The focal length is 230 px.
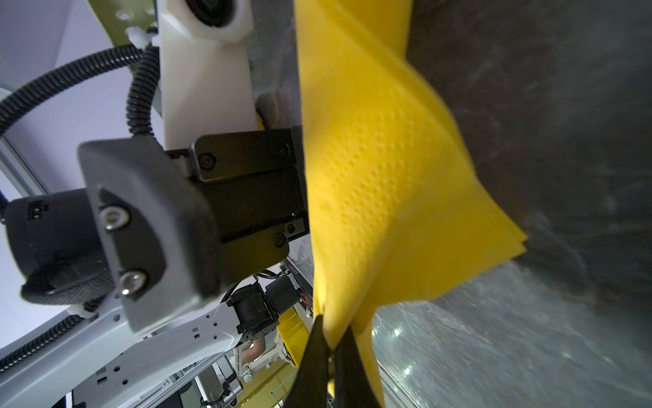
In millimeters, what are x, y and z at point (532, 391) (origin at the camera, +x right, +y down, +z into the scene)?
(82, 74, 92)

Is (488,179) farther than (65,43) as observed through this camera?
No

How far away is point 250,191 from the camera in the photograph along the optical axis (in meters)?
0.122

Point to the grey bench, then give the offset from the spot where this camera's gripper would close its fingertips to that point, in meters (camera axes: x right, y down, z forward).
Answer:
(494, 353), offset (0.074, 0.015, 0.006)

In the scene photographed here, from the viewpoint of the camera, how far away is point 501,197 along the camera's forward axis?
7.0 cm

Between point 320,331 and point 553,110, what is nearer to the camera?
point 553,110

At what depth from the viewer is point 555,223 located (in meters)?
0.061

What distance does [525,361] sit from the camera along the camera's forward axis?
8.9cm

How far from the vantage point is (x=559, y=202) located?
0.191ft

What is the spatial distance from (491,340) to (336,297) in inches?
2.99

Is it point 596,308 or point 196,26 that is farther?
point 196,26

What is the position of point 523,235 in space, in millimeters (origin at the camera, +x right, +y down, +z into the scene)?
(58, 11, 69)

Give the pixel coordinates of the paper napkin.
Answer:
(387, 176)

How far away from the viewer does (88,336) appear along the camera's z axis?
196mm

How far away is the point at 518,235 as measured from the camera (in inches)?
2.73

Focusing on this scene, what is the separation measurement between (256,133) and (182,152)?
0.116ft

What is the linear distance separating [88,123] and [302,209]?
674 mm

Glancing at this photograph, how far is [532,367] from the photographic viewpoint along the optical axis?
8.7 centimetres

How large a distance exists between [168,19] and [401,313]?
0.198 metres
